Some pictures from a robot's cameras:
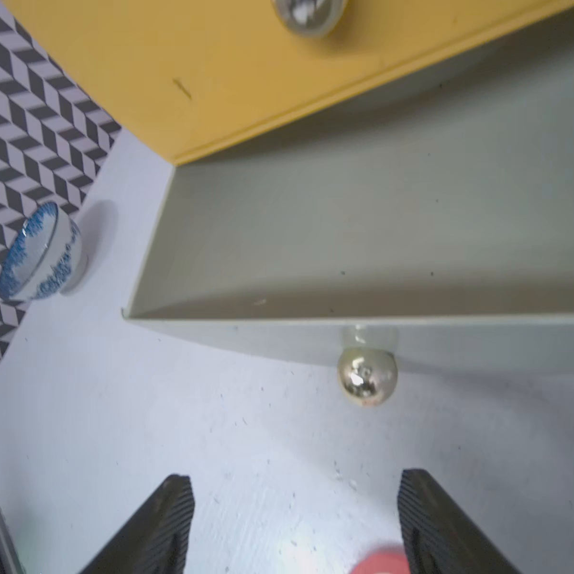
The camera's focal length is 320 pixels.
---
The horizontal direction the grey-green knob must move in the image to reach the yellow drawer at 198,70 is left.
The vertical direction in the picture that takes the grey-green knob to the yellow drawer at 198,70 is up.
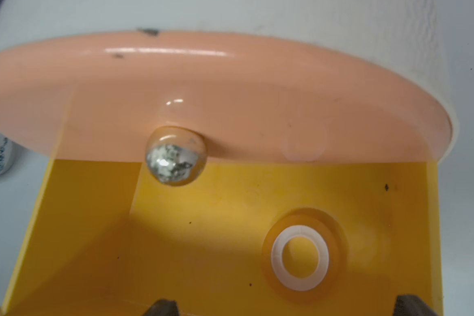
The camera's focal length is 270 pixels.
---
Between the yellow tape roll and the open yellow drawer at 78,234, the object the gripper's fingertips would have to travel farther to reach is the open yellow drawer.
